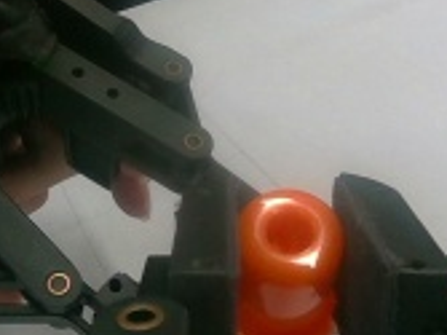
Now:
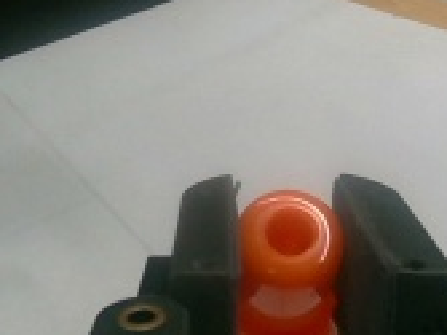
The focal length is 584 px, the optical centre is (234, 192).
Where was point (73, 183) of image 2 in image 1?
[216, 138]
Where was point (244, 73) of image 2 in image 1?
[389, 29]
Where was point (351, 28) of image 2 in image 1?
out of view
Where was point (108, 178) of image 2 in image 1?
[252, 135]
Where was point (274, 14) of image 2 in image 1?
out of view
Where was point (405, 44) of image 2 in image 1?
out of view
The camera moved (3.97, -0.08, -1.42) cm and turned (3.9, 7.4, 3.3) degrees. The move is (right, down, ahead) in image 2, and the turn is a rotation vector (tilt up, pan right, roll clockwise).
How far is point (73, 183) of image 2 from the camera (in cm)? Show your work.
In image 1: (216, 138)
Lens distortion: small
Corrected for the turn = (216, 138) rotated by (-3.9, -7.4, -3.3) degrees = (138, 181)
Parallax in x = 138 - 73 = 65 px
Pixels from centre = 138 - 234 = -96 px
Depth = (focal length * move right - pixels from centre * move ahead) / parallax = (584 * 3.97 - (-96) * (-1.42)) / 65 = (2318.48 - 136.32) / 65 = 2182.16 / 65 = 33.6 cm
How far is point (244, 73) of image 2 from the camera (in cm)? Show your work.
In image 1: (389, 29)
Lens distortion: small
Corrected for the turn = (389, 29) rotated by (-3.9, -7.4, -3.3) degrees = (301, 68)
Parallax in x = 301 - 244 = 57 px
Pixels from centre = 301 - 234 = 67 px
Depth = (focal length * move right - pixels from centre * move ahead) / parallax = (584 * 3.97 - 67 * (-1.42)) / 57 = (2318.48 - (-95.14)) / 57 = 2413.62 / 57 = 42.3 cm
